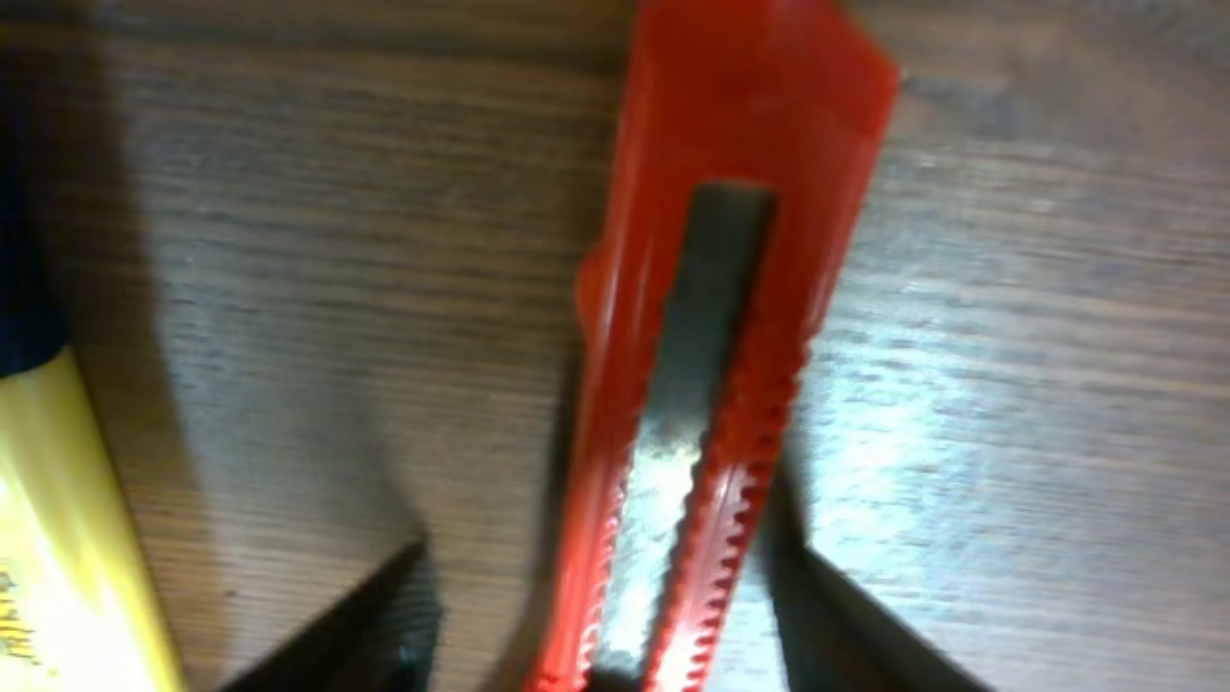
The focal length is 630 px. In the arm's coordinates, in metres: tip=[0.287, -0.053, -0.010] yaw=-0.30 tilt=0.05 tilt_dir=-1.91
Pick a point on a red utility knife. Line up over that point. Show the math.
Red utility knife: pixel (762, 83)
Going straight down, the gripper lands at: (608, 572)
Error right in the picture ≈ 0.014 m
Error up in the picture ≈ 0.070 m
Picture right, in the arm's axes = (cos(yaw), sin(yaw)) = (cos(-0.30), sin(-0.30)) = (0.955, -0.296)
Picture up, in the arm's axes = (-sin(yaw), cos(yaw)) = (0.296, 0.955)
Move = error right × picture right + error up × picture up = 0.014 × (0.955, -0.296) + 0.070 × (0.296, 0.955) = (0.034, 0.063) m
Goal = tip + move = (0.287, -0.053) + (0.034, 0.063) = (0.321, 0.010) m
Length of the move = √(0.034² + 0.063²) = 0.072 m
Lined up before moving (within 0.02 m)? 0.072 ≥ 0.02, so no
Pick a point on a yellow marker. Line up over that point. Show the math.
Yellow marker: pixel (83, 625)
Going straight down, the gripper lands at: (608, 572)
Error right in the picture ≈ -0.076 m
Error up in the picture ≈ -0.002 m
Picture right, in the arm's axes = (cos(yaw), sin(yaw)) = (cos(-0.30), sin(-0.30)) = (0.955, -0.296)
Picture up, in the arm's axes = (-sin(yaw), cos(yaw)) = (0.296, 0.955)
Move = error right × picture right + error up × picture up = -0.076 × (0.955, -0.296) + (-0.002) × (0.296, 0.955) = (-0.073, 0.021) m
Goal = tip + move = (0.287, -0.053) + (-0.073, 0.021) = (0.214, -0.032) m
Length of the move = √((-0.073)² + 0.021²) = 0.076 m
Lined up before moving (within 0.02 m)? 0.076 ≥ 0.02, so no
